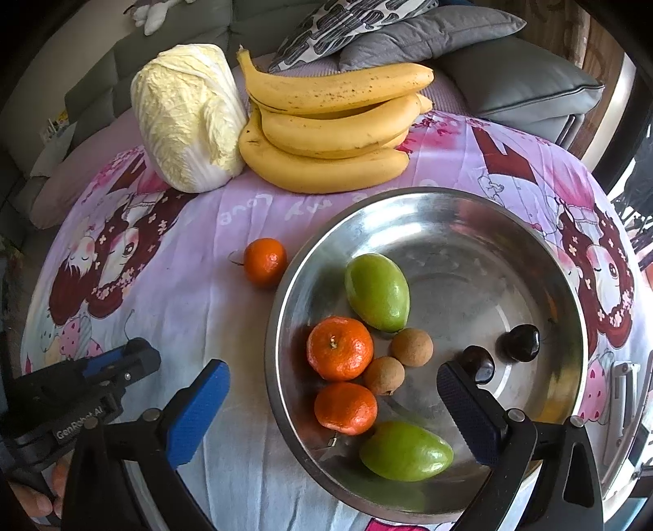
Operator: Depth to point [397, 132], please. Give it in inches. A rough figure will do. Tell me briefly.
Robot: From the lens, point [397, 132] is about 8 inches away.
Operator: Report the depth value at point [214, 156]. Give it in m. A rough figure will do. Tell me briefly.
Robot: Point [214, 156] sits 0.17 meters from the camera.
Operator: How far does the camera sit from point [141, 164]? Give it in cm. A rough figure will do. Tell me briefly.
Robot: In camera coordinates, point [141, 164] has a depth of 32 centimeters.
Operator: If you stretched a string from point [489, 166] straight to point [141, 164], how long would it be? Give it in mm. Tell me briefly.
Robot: The Euclidean distance from point [489, 166] to point [141, 164] measures 546 millimeters.
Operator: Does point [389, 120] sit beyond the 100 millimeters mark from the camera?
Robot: Yep
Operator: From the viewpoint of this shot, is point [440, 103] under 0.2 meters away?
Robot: Nope
